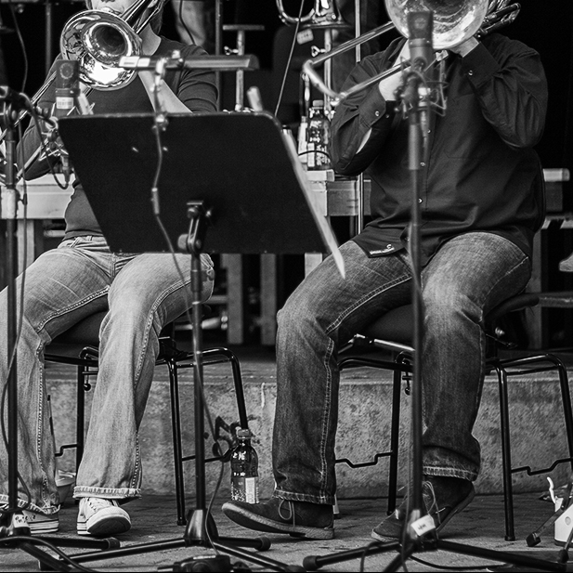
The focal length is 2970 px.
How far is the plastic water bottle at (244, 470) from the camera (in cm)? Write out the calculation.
Edges: (244, 428), (244, 502)
Actual span parallel to the image plane ≈ 19.4 cm
Span in pixels = 502 − 428 = 74 px
Depth = focal length × actual span / span in pixels = 2970 × 19.4 / 74 = 778.6 cm
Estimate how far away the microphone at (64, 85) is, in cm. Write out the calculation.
Edges: (66, 59), (66, 116)
Actual span parallel to the image plane ≈ 13.2 cm
Span in pixels = 116 − 59 = 57 px
Depth = focal length × actual span / span in pixels = 2970 × 13.2 / 57 = 687.8 cm
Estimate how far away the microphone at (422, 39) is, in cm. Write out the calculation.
Edges: (419, 11), (421, 69)
Actual span parallel to the image plane ≈ 12.9 cm
Span in pixels = √((421 − 419)² + (69 − 11)²) = 58 px
Depth = focal length × actual span / span in pixels = 2970 × 12.9 / 58 = 660.6 cm
